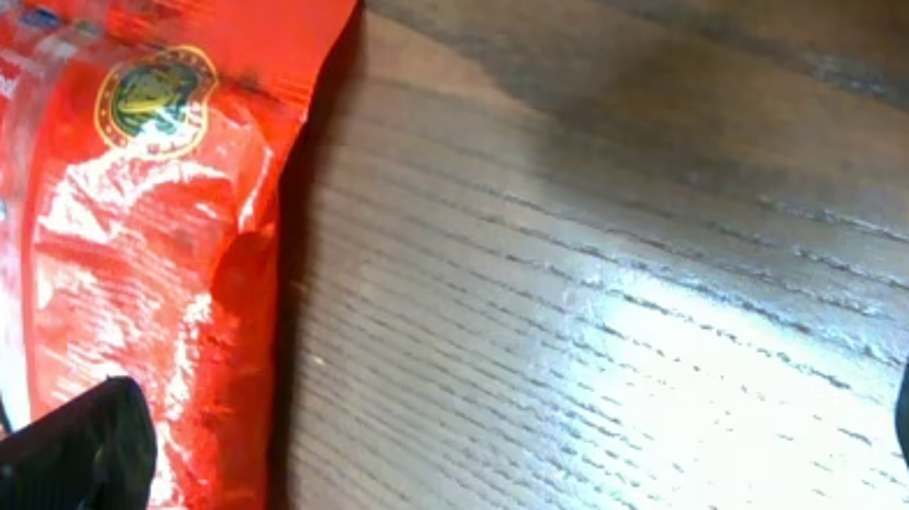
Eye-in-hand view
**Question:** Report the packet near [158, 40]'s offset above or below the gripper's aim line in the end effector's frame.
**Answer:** 0.025 meters up.

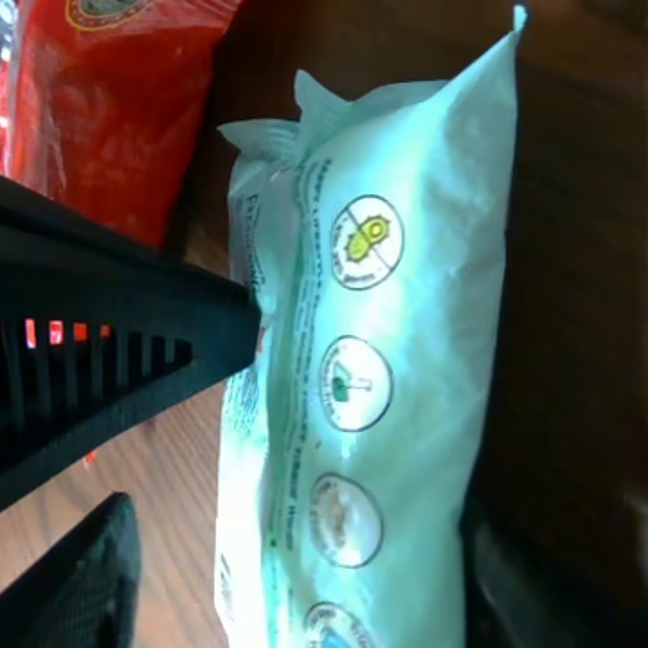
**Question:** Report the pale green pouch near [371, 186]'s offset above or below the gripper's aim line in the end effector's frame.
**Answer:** 0.054 meters up.

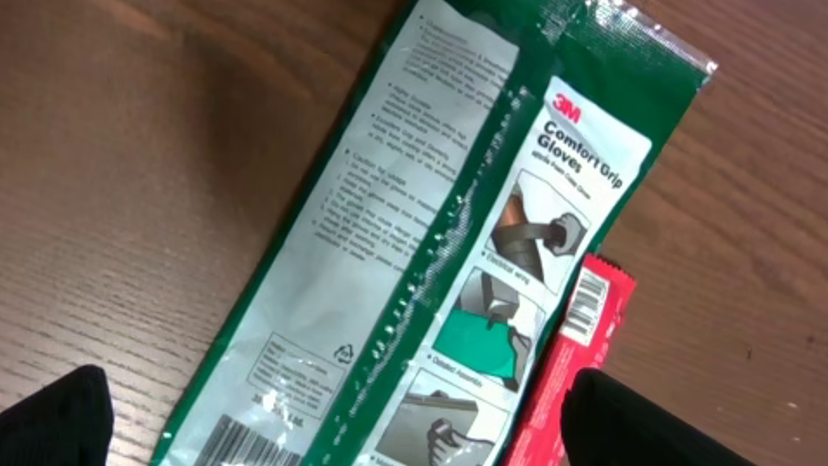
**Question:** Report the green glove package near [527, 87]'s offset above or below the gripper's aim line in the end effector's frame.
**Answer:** 0.008 meters up.

